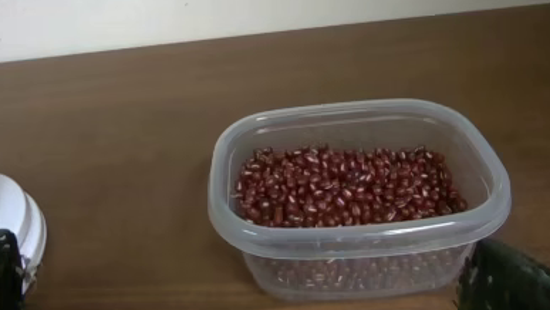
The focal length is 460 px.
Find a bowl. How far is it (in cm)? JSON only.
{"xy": [390, 259], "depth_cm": 23.8}
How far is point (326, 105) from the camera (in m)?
0.32
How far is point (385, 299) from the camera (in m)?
0.27
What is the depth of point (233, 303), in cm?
27.7
